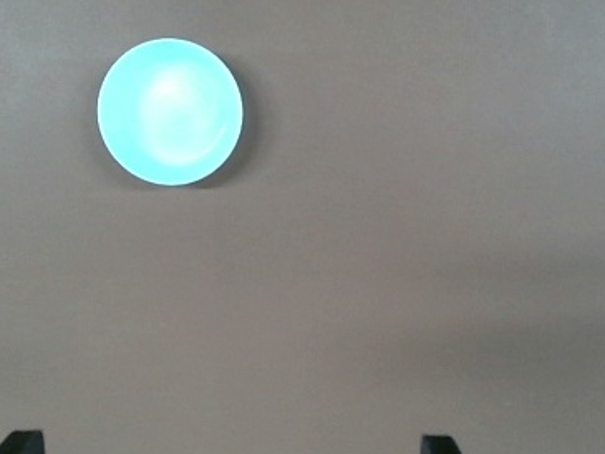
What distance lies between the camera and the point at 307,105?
1.861ft

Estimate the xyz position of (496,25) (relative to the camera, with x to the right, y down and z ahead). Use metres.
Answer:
(0.169, -0.176, 0.561)

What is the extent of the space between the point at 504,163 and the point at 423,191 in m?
0.077

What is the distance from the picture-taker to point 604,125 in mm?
578

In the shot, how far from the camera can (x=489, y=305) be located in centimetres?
60.1

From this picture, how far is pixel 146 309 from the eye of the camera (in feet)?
1.941

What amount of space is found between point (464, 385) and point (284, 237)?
22.1cm

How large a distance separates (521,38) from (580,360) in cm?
30.2

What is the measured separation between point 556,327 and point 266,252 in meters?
0.279

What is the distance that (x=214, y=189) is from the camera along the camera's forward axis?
57.6 cm

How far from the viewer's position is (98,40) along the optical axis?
55.2 cm

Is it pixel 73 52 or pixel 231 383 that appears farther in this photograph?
pixel 231 383

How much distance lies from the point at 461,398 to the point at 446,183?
206 mm

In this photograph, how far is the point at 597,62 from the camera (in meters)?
0.569

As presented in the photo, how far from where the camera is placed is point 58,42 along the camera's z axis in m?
0.551

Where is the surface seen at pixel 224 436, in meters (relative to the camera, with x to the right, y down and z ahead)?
(-0.075, 0.200, 0.613)

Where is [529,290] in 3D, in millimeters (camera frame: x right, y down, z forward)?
(209, 59, 599)

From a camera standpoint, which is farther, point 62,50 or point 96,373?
point 96,373

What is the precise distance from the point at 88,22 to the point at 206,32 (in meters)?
0.103

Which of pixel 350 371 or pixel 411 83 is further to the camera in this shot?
pixel 350 371

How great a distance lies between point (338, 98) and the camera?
22.32 inches
